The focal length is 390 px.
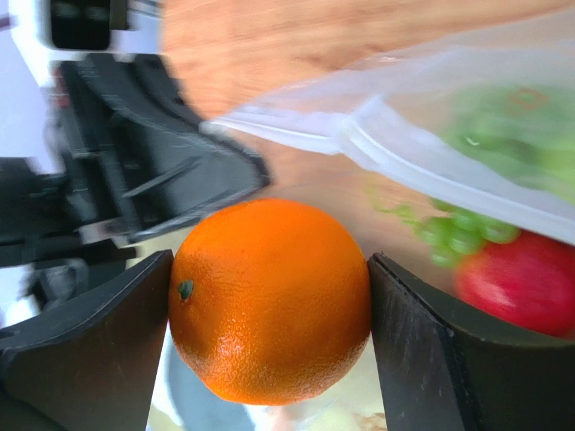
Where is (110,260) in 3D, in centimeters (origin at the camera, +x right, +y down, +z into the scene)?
(-13.2, 3.4, 27.9)

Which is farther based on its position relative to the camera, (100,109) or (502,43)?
(502,43)

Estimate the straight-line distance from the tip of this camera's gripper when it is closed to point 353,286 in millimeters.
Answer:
40

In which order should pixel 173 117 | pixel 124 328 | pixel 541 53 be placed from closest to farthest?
1. pixel 124 328
2. pixel 173 117
3. pixel 541 53

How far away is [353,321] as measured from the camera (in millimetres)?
119

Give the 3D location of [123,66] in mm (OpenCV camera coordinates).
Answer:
(-89, -81, 203)

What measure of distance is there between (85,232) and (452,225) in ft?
0.874

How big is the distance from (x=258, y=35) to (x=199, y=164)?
0.376 metres

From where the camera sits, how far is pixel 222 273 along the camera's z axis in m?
0.113

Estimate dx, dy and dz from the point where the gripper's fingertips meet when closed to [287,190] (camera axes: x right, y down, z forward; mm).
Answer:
(8, -48, 324)

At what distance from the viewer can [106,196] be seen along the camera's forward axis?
0.206 metres

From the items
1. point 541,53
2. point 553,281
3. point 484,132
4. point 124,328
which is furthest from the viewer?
point 484,132

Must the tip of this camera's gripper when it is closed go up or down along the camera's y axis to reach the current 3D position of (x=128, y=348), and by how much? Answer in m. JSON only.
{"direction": "down", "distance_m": 0.019}

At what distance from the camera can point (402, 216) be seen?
1.217ft

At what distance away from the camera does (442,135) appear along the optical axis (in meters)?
0.336

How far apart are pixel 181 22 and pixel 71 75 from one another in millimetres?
485

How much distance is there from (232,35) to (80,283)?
0.397m

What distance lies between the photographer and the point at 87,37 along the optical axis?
0.714ft

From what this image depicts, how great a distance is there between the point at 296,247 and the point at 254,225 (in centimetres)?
1.5

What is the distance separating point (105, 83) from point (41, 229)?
0.119 meters

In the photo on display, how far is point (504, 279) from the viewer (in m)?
0.268

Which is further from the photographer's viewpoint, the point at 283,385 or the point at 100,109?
the point at 100,109

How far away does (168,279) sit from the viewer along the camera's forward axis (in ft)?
0.458

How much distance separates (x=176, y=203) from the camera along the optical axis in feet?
0.618

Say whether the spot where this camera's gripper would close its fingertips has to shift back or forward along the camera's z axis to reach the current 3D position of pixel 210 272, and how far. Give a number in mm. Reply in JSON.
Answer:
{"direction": "back", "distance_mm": 35}

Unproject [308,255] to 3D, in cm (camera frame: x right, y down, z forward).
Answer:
(0.6, 1.2, 11.8)

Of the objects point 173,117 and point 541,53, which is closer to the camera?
point 173,117
